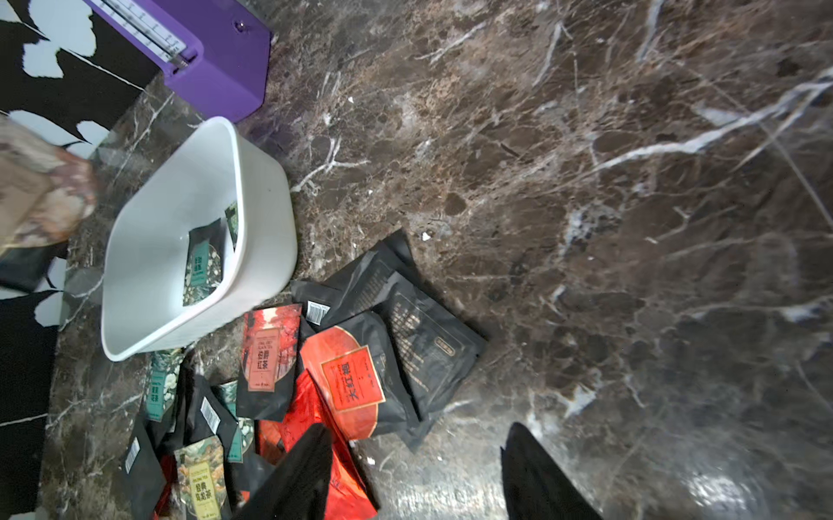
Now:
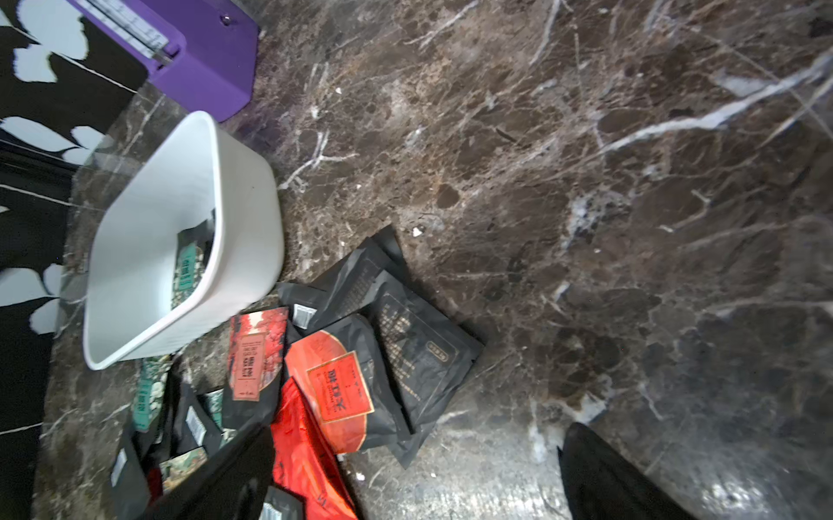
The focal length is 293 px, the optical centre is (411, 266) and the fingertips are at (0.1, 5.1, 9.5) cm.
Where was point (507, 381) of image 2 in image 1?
[508, 373]
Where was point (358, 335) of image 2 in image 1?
[371, 330]
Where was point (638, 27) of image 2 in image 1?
[630, 58]
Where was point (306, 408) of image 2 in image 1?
[320, 398]
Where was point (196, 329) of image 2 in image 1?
[213, 323]
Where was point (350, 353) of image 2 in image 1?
[363, 347]
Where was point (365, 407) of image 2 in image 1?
[377, 397]
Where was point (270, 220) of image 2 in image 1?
[285, 221]
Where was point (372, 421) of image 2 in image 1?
[383, 410]
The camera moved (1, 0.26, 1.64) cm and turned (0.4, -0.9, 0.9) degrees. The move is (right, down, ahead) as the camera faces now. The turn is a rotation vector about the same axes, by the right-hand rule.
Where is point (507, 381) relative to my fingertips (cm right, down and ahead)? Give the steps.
Same point in image 1: (508, 373)
Lens distortion: small
With the camera's turn undone = (508, 373) rotated by (-0.4, 0.9, -0.9) degrees = (515, 374)
Disparity in x = 515 - 507 = 8 px, too small to triangulate
Estimated depth ≈ 15.9 cm
Right of the camera ≈ 5.2 cm
Down from the camera ≈ 5.8 cm
From the fingertips = (right, down, depth) - fingertips = (5.2, 5.8, 15.9) - (0.1, 5.1, 9.5) = (5.1, 0.7, 6.4) cm
Between the fingers? no
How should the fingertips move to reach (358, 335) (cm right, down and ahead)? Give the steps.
Same point in image 1: (371, 330)
Lens distortion: small
With the camera's turn undone = (371, 330) rotated by (-0.4, 0.9, -0.9) degrees = (377, 333)
Disparity in x = 377 - 358 = 19 px
Pixels from centre = 377 - 411 = -34 px
Depth = (focal length × move right - pixels from centre × move ahead) / disparity = (293 × 1 - (-34) × 1.64) / 19 = (293 - (-55.76)) / 19 = 348.76 / 19 = 18.4 cm
Right of the camera ≈ -3.4 cm
Down from the camera ≈ 4.0 cm
From the fingertips = (right, down, depth) - fingertips = (-3.4, 4.0, 18.4) - (0.1, 5.1, 9.5) = (-3.5, -1.1, 8.9) cm
Between the fingers? no
